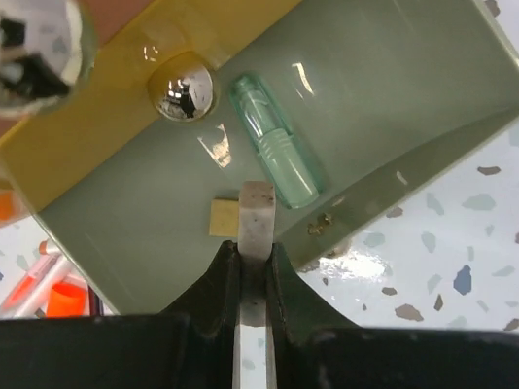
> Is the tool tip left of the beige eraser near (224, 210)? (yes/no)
no
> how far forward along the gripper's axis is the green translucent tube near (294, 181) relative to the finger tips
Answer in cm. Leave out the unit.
7.6
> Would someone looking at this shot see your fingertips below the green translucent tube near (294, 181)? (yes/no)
yes
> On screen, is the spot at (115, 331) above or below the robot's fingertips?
below
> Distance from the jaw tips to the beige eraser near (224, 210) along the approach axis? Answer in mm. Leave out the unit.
63
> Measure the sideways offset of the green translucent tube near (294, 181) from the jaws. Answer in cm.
2.3 right
